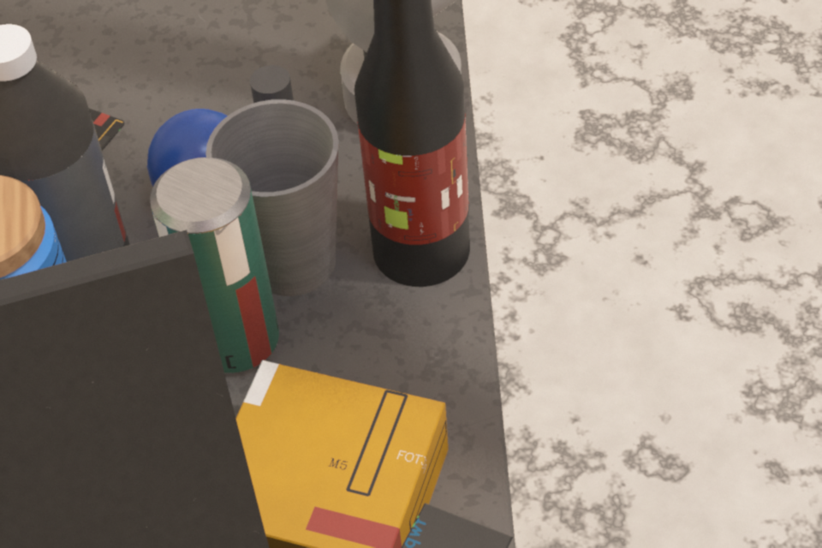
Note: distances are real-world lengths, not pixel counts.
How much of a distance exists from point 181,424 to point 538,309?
4.727ft

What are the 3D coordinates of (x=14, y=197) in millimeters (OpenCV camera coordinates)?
(-211, -41, 827)

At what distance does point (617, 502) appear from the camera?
1.68 m

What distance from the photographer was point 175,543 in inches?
18.49

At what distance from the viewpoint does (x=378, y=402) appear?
0.83m

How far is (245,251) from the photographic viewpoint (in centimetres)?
82.7

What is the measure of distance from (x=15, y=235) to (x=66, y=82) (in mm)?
103

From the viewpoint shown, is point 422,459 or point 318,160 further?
point 318,160

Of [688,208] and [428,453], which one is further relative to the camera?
[688,208]

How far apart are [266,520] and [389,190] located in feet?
0.66

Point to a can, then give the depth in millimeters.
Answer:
[223,254], 816 millimeters

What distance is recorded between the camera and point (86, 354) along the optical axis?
15.40 inches

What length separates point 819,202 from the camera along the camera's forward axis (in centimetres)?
193.1

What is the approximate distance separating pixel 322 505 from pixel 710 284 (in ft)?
3.77

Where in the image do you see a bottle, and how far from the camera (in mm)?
(56, 150), 852 mm

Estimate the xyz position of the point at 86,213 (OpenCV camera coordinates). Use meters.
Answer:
(-0.188, -0.035, 0.898)

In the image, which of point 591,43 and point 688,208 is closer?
point 688,208

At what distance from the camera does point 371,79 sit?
0.82 m

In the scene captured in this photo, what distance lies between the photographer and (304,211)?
869mm
